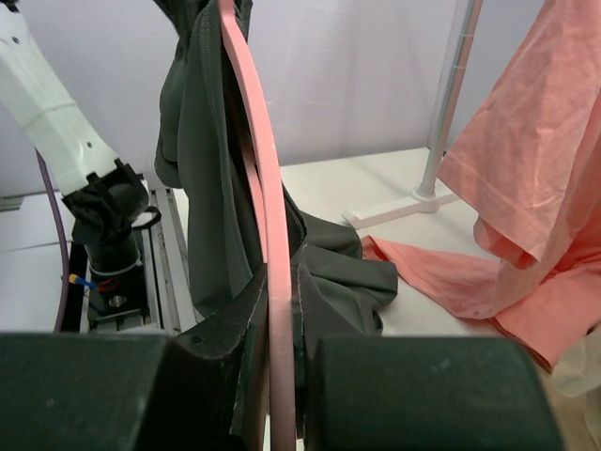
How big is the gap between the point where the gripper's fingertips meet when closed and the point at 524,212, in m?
0.239

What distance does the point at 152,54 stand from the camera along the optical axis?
26.51 inches

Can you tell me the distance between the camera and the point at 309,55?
0.782 m

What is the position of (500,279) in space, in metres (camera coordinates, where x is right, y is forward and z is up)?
(0.216, 0.396, -0.053)

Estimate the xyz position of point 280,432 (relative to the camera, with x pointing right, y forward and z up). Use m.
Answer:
(-0.005, 0.088, -0.049)

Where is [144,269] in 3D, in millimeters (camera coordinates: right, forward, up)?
(-225, 526, -55)

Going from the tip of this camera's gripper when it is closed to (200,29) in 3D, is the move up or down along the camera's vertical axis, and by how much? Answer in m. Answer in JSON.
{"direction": "up", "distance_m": 0.117}

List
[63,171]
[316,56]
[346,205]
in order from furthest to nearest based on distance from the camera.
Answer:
[316,56], [346,205], [63,171]

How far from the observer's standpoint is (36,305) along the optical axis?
465mm

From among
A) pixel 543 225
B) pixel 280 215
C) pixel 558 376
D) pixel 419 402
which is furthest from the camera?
pixel 543 225

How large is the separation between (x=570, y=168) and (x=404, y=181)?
0.513 meters

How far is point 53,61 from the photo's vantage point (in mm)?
624

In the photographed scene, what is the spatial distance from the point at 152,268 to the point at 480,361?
564 mm

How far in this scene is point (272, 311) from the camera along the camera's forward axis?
104 millimetres

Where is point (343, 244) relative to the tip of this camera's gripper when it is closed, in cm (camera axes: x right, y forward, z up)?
(6.6, 36.9, -0.3)

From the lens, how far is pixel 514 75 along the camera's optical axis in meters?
0.296

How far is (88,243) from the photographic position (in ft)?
1.490

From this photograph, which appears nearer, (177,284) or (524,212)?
(524,212)

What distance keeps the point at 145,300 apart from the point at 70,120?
0.753 ft

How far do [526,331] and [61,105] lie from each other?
0.581m

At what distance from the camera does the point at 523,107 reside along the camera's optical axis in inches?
11.28

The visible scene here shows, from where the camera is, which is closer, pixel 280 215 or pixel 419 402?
pixel 419 402

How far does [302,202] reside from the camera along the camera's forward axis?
0.713 meters

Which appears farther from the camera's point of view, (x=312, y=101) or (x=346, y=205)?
(x=312, y=101)

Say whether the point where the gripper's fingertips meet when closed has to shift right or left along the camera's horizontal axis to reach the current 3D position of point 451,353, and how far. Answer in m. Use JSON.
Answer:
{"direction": "right", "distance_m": 0.020}

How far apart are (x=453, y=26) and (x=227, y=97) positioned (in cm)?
88.5

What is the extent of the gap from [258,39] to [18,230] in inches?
21.88
